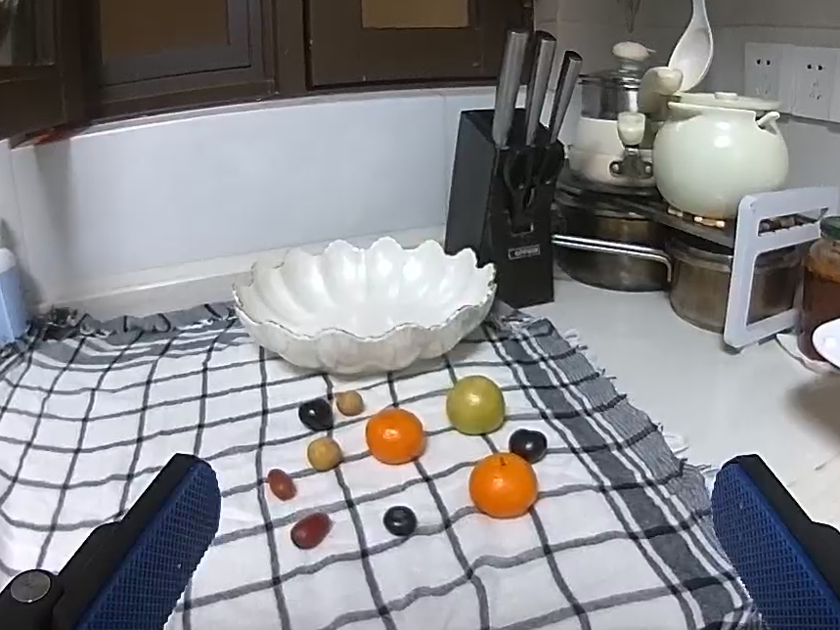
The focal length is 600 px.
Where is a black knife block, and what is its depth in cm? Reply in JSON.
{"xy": [504, 190], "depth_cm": 67.7}
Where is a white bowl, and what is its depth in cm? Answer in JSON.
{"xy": [346, 308], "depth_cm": 71.3}
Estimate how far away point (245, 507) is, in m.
0.391
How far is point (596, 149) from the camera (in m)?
0.749
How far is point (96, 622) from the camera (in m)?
0.063
